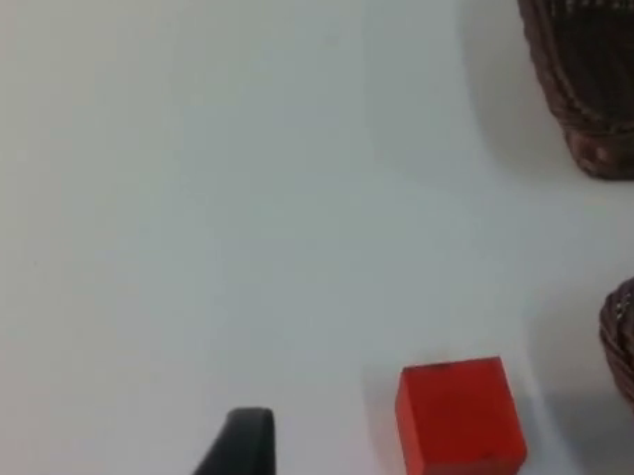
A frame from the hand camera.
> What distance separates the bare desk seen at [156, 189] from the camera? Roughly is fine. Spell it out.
Fifty-three centimetres.
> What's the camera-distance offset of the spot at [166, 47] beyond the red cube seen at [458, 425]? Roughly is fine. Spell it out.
Twenty-two centimetres.
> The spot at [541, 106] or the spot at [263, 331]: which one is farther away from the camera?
The spot at [541, 106].
